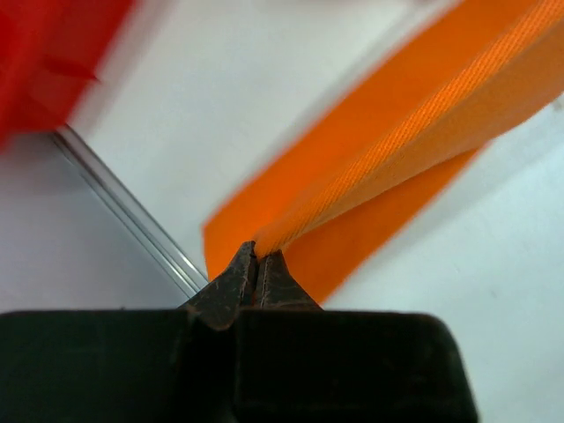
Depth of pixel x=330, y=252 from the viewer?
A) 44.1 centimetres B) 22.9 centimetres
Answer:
B
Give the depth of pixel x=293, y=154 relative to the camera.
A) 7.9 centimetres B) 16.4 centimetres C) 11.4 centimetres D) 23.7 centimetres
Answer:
D
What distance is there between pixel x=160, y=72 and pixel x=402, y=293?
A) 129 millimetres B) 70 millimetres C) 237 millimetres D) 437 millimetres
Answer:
C
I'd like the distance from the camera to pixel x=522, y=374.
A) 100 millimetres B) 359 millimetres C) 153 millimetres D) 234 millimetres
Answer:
D
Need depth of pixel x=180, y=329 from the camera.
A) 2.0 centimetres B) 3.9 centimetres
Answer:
B
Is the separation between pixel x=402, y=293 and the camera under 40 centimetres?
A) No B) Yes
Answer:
B
